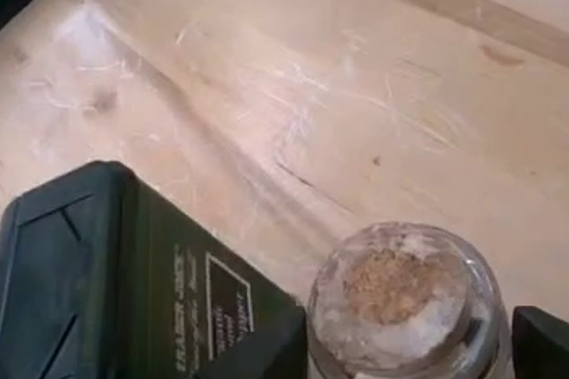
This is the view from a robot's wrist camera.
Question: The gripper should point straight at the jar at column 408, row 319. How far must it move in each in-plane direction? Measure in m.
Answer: left: 0.003 m / up: 0.011 m

